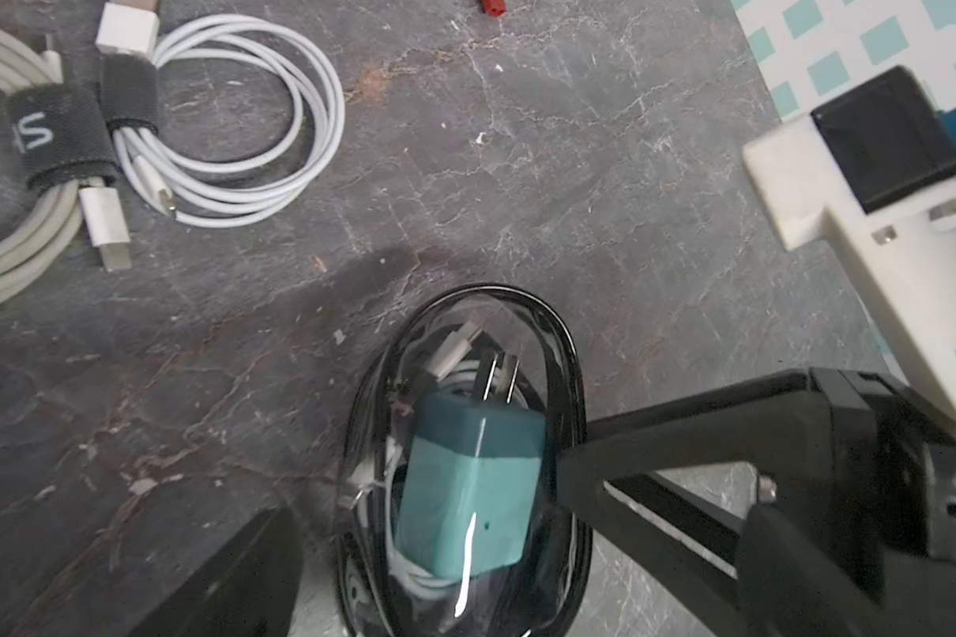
The breadth of the teal charger at [476, 443] is about 4 cm.
The teal charger at [476, 443] is at a depth of 15 cm.
